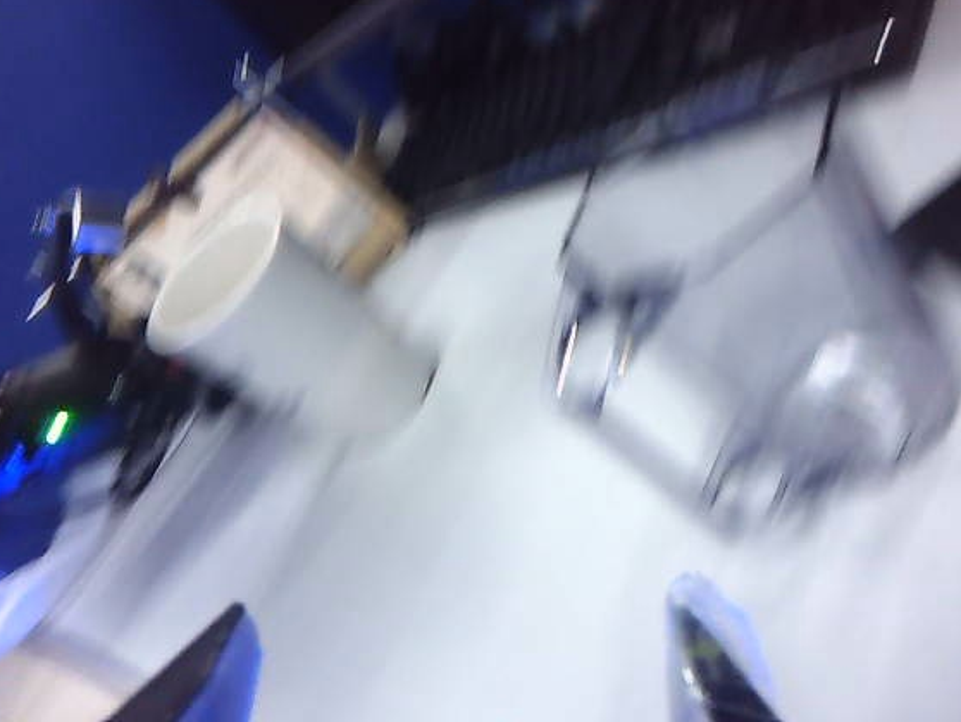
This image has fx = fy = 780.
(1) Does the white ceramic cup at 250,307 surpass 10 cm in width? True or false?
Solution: False
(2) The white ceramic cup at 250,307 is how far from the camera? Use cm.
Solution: 35.8
